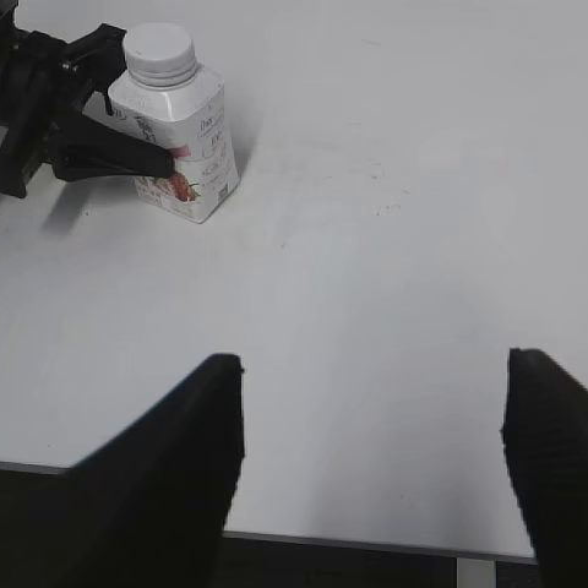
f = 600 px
Toward which side of the image, left or right, must the white cap located at (158, 48) move to be horizontally centred?
right
Is the white cap located at (158, 48) too wide for fingers limited to a 0.03 m opening? (Y/N)
Y
In this wrist photo, which way must the bottle be shifted sideways to sit at the horizontal centre?
right
